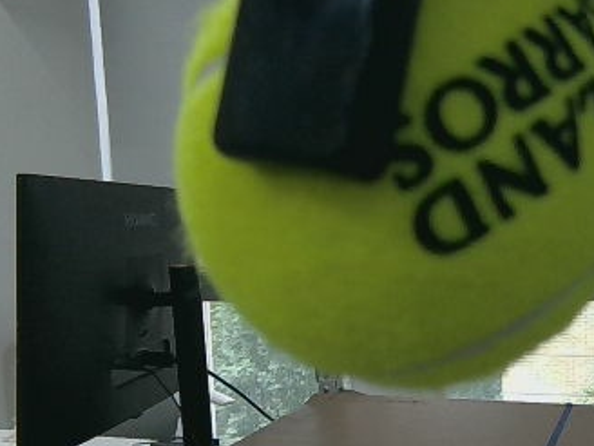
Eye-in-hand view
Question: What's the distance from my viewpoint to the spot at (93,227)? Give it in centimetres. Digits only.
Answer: 106.1

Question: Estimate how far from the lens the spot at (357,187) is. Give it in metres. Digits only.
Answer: 0.128

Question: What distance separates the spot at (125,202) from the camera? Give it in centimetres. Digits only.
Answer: 114.5

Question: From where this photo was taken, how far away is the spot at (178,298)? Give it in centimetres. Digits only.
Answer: 117.6

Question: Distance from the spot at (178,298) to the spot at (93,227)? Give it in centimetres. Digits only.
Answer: 17.3

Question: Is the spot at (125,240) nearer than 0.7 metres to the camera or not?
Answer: no

